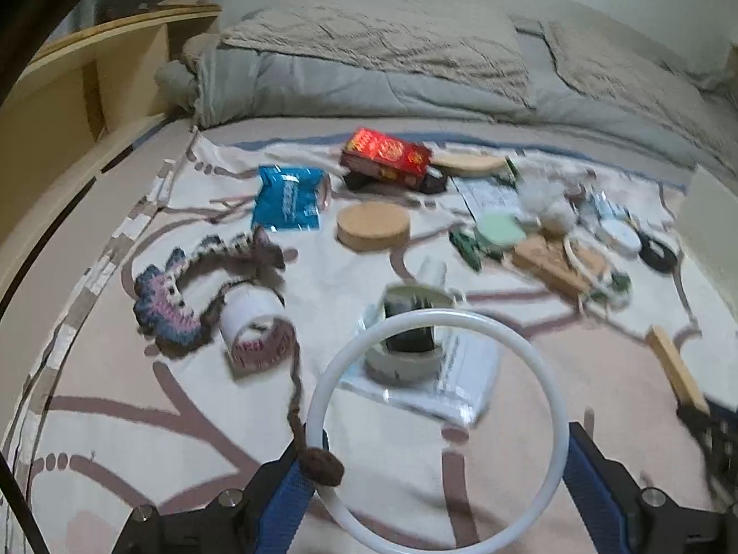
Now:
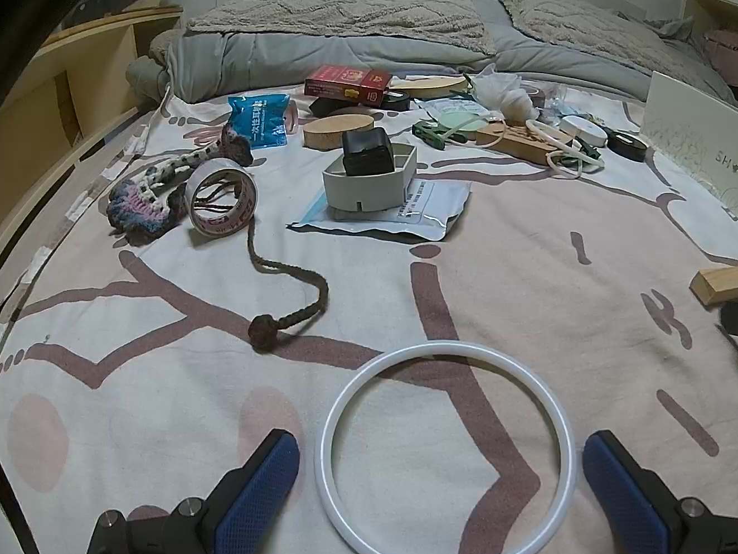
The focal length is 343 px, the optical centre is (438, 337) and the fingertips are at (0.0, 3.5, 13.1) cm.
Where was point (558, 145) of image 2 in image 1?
[590, 280]
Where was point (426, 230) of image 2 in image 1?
[457, 412]
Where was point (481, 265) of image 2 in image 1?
[502, 456]
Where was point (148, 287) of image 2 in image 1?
[193, 425]
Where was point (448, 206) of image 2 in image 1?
[479, 380]
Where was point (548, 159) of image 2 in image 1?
[579, 302]
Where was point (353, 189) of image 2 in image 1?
[393, 363]
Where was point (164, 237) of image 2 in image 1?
[198, 354]
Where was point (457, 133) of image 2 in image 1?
[495, 250]
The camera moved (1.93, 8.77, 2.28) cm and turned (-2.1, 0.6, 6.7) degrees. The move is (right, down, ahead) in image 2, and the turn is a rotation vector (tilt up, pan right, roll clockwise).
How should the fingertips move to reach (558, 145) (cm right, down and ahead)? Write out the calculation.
In image 1: (590, 280)
Lens distortion: too large to triangulate
Depth ≈ 23.8 cm
Right of the camera ≈ 9.9 cm
Down from the camera ≈ -15.8 cm
Offset = (right, down, depth) - fingertips = (9.9, -15.8, 23.8) - (0.0, 3.5, 13.1) = (9.9, -19.3, 10.7) cm
Would closing now pinch that exact spot? no
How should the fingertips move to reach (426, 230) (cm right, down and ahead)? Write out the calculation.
In image 1: (457, 412)
Lens distortion: small
Without the rotation = (457, 412) rotated by (2.1, -0.6, -6.7) degrees = (461, 396)
Parallax in y = 396 - 230 = 166 px
Pixels from centre = 396 - 337 = 59 px
Depth = (focal length · move down - pixels from centre · move ahead) / parallax = (343 · 8.77 - 59 · 2.28) / 166 = (3008.11 - 134.52) / 166 = 2873.59 / 166 = 17.3 cm
Right of the camera ≈ -0.6 cm
Down from the camera ≈ -5.6 cm
Offset = (right, down, depth) - fingertips = (-0.6, -5.6, 17.3) - (0.0, 3.5, 13.1) = (-0.6, -9.1, 4.2) cm
Would closing now pinch that exact spot? no
